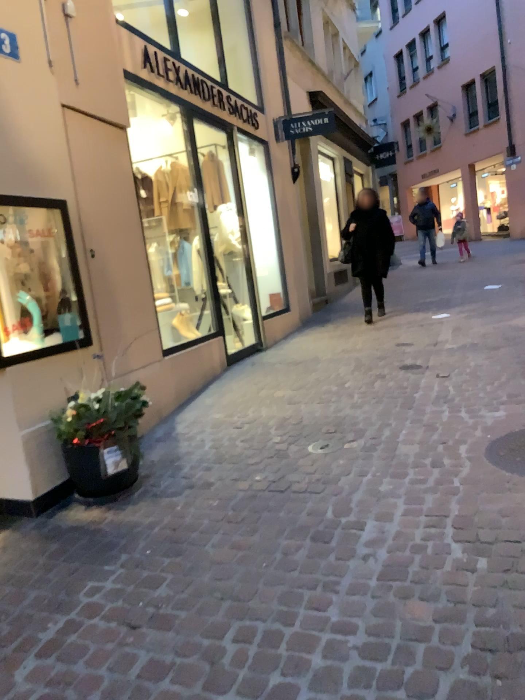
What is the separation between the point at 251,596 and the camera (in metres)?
2.18

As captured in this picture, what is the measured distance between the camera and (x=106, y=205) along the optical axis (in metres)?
3.98

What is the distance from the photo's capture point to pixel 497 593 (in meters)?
1.95

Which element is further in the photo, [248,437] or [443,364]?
[443,364]

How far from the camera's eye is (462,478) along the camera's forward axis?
2822mm

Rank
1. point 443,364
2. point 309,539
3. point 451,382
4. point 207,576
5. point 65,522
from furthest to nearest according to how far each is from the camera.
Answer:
point 443,364
point 451,382
point 65,522
point 309,539
point 207,576

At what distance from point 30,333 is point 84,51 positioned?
1911 millimetres

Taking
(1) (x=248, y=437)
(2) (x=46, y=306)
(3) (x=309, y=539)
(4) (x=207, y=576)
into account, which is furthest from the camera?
(1) (x=248, y=437)

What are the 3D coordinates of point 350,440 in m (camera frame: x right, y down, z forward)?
(0.54, 0.59, 3.57)

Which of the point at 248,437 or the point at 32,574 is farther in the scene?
the point at 248,437

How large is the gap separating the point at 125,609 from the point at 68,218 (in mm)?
2362

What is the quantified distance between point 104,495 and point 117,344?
116 centimetres

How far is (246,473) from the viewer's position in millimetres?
3307

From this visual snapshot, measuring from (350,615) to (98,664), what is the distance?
849mm

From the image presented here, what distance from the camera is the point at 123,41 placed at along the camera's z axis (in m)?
4.47

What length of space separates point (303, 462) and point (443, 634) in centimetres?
157

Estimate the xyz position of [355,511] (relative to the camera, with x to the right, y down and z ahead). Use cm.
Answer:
(43, 78, 271)

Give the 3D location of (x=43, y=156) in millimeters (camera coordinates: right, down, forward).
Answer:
(-1270, -1088, 3436)

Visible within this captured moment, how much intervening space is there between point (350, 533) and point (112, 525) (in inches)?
46.4

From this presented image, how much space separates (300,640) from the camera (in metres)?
1.92

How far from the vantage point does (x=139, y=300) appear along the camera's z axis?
14.3 ft

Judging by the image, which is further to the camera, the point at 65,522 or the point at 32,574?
the point at 65,522

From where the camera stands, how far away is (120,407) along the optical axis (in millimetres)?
3227
